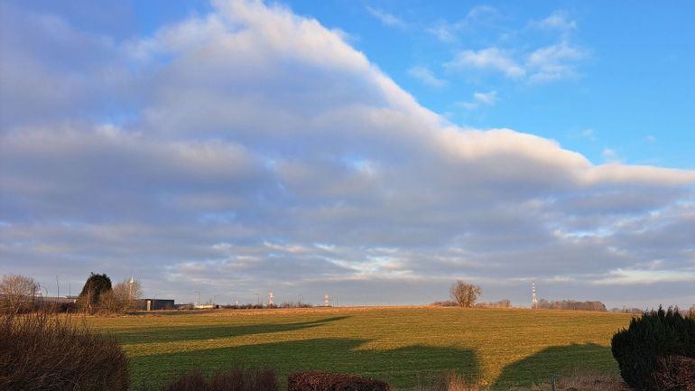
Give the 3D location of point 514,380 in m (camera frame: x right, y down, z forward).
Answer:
(7.11, 7.86, 24.41)

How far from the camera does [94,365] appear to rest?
34.7 feet

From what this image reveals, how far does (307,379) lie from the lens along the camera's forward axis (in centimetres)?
1142

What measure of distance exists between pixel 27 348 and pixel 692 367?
14943 mm

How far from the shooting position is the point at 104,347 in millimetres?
11344

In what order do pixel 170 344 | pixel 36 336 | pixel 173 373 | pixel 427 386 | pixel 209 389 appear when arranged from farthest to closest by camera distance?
pixel 170 344 > pixel 173 373 > pixel 427 386 > pixel 209 389 > pixel 36 336

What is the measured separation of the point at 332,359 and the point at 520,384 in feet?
48.9

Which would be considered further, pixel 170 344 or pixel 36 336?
pixel 170 344

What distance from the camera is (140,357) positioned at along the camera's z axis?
118 ft

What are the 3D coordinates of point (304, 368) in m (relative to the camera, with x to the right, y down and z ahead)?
(-2.22, 8.99, 29.78)

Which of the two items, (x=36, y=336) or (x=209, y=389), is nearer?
(x=36, y=336)

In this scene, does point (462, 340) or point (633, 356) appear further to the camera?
point (462, 340)

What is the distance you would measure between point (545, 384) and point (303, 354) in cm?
2214

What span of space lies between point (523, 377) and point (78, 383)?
67.5 feet

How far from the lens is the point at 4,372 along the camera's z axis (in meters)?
8.64

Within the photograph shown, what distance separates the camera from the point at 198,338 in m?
54.1

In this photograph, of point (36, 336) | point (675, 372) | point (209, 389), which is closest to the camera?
point (36, 336)

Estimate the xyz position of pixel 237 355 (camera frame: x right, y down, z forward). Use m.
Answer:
(-7.20, 10.48, 37.69)

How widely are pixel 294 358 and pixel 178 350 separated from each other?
1005 cm

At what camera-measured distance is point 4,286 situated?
14.0 metres

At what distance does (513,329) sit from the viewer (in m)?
66.4

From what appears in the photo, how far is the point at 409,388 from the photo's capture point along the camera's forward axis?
2070 centimetres

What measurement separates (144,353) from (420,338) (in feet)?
82.9
